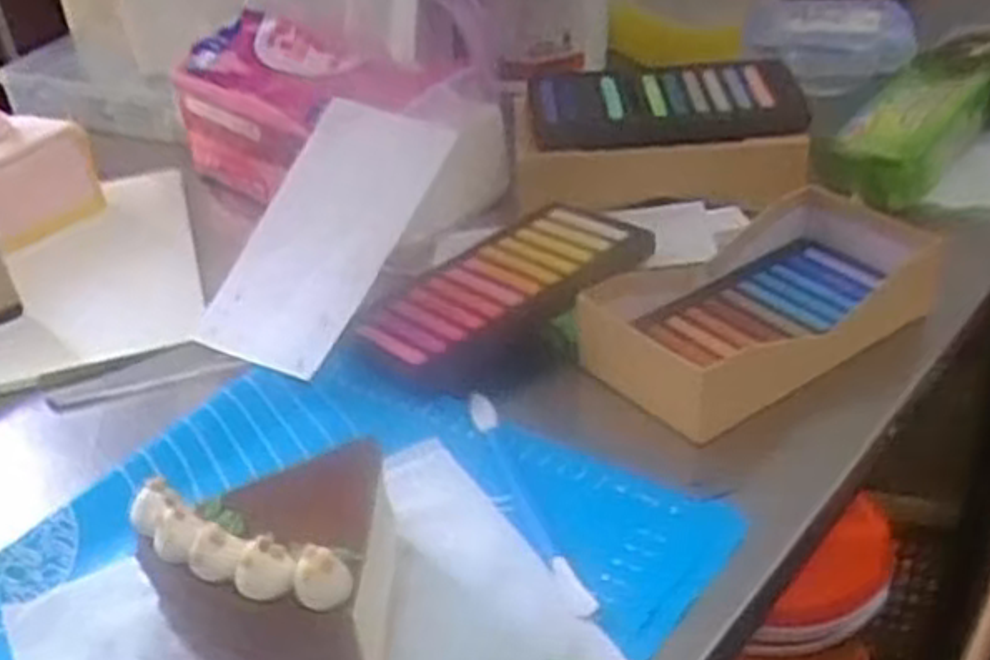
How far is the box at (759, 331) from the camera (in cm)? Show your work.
Endpoints: (612, 389), (931, 231)
Physical size: about 17.4 cm
Size in pixels = sqrt((931 - 612)^2 + (389 - 231)^2) = 356 px
Focal length: about 1140 px
Distance = focal length * physical size / size in pixels = 1140 * 17.4 / 356 = 55.7 cm
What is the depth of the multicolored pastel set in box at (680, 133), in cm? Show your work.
Endpoints: (513, 141), (809, 137)
Physical size: about 17.2 cm
Size in pixels = sqrt((809 - 513)^2 + (141 - 137)^2) = 296 px
Distance = focal length * physical size / size in pixels = 1140 * 17.2 / 296 = 66.2 cm
